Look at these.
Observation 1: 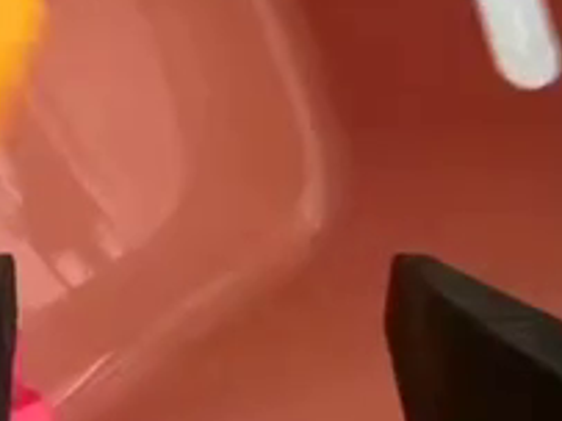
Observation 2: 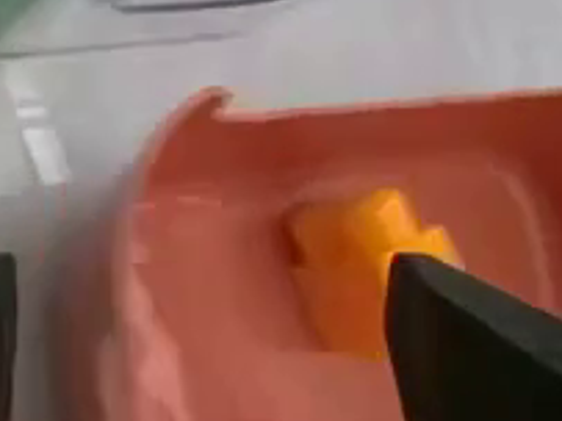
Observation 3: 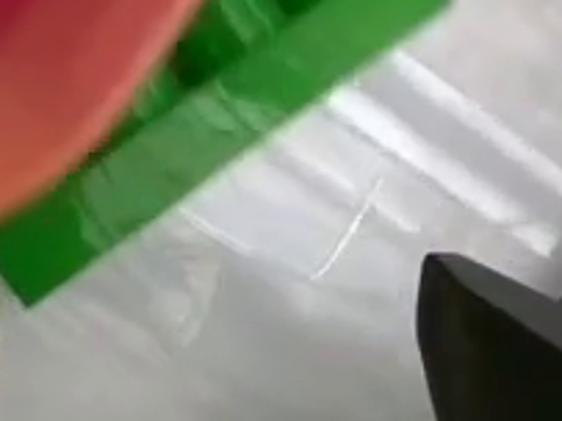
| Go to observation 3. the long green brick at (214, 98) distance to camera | 21.8 cm |
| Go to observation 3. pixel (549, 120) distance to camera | 28.4 cm |
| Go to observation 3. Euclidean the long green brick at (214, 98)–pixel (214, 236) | 4.7 cm |
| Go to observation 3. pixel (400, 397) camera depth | 27.6 cm |
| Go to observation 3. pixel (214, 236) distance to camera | 24.9 cm |
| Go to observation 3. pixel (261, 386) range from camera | 26.0 cm |
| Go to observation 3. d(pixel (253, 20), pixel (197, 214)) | 5.8 cm |
